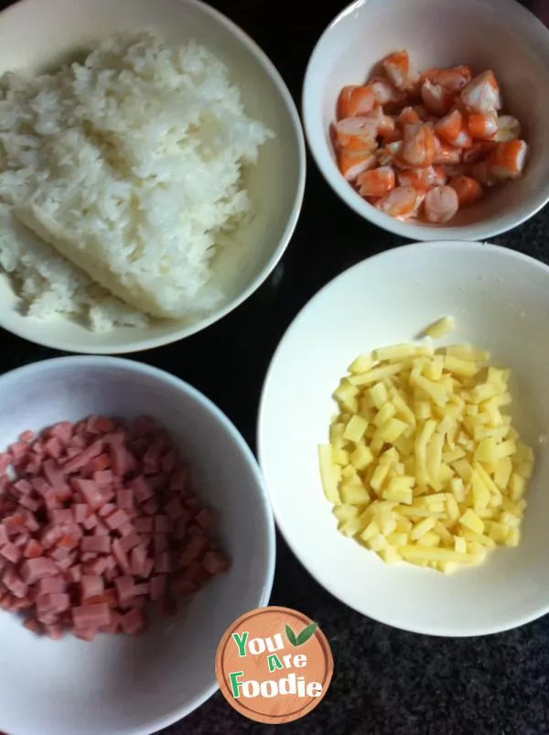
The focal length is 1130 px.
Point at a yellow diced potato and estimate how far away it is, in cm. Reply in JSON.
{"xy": [434, 555], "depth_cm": 52.4}
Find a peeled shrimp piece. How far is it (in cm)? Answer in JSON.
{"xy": [401, 202], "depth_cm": 55.0}
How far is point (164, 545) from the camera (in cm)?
51.6
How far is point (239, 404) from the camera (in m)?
0.55
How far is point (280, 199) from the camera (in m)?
0.53
